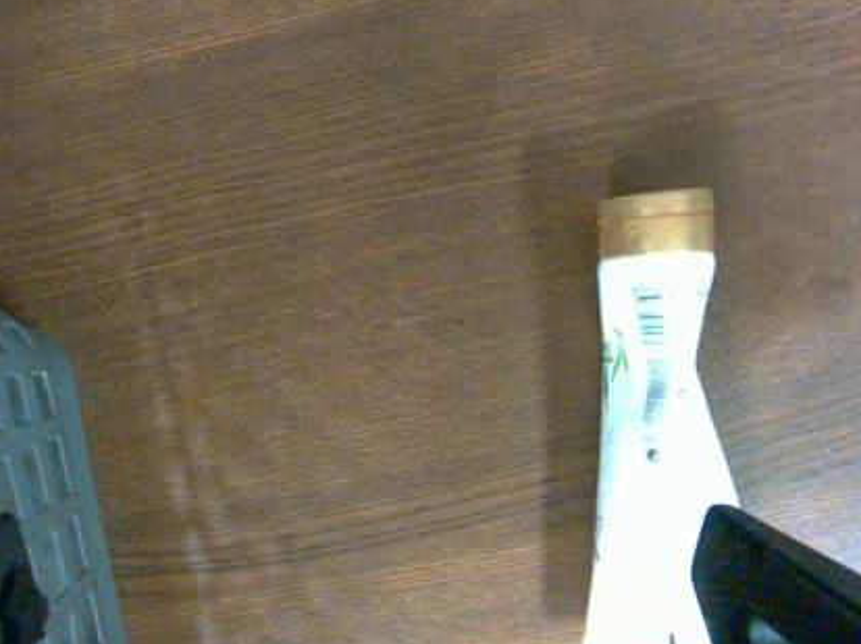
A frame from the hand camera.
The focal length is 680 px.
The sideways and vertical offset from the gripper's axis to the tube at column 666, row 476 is 132 mm to the right and 125 mm down.
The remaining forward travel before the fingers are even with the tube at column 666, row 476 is 163 mm.
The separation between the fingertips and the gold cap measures 244 mm.
